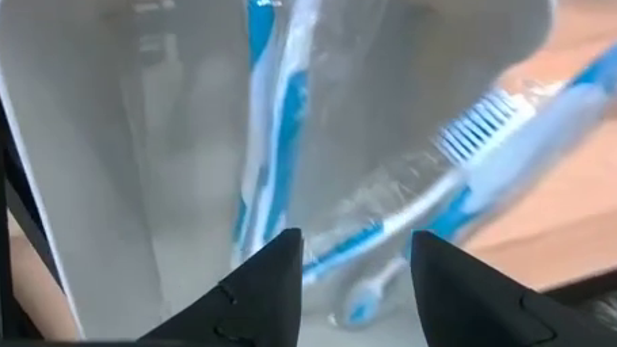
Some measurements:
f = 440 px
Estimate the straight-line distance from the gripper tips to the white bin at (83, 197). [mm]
91 millimeters in a straight line.

